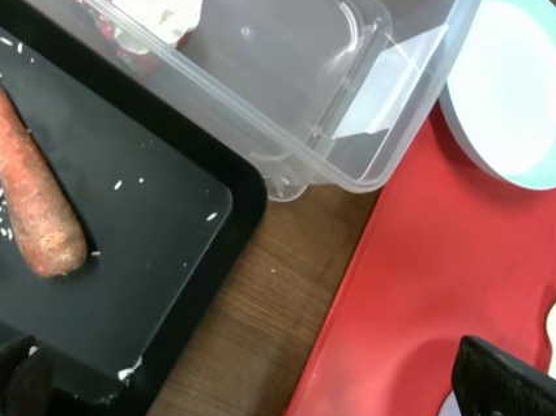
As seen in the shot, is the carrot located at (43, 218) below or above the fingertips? above
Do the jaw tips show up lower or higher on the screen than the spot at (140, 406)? higher
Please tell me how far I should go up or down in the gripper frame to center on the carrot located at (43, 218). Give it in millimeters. down by 32 millimeters
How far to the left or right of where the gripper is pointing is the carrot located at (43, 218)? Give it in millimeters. left by 111 millimeters
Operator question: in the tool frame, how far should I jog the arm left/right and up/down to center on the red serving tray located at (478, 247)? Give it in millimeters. right by 204 millimeters; down by 126 millimeters
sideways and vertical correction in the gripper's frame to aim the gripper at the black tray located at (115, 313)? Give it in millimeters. left by 87 millimeters; down by 107 millimeters
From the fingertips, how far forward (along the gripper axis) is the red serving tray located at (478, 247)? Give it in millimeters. about 255 millimeters
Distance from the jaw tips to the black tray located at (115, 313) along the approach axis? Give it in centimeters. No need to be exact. about 14 centimeters
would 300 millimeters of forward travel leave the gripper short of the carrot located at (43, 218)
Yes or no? no
